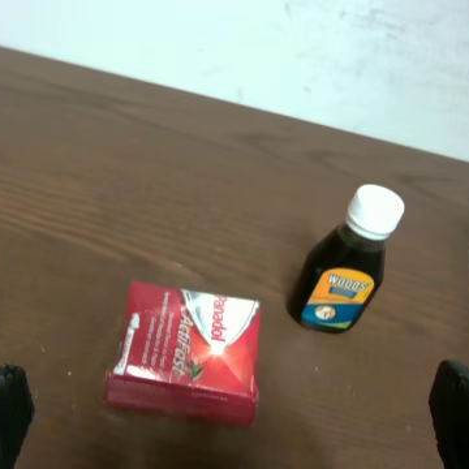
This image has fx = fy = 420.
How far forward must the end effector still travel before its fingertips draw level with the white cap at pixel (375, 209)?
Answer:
About 6.3 inches
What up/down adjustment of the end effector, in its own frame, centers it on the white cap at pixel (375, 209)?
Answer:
Down by 0.9 inches
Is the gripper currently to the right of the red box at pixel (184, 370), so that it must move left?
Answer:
Yes
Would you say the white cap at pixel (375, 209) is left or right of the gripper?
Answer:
Right
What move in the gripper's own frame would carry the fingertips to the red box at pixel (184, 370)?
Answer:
Left by 0.8 inches / down by 3.8 inches / forward by 4.1 inches
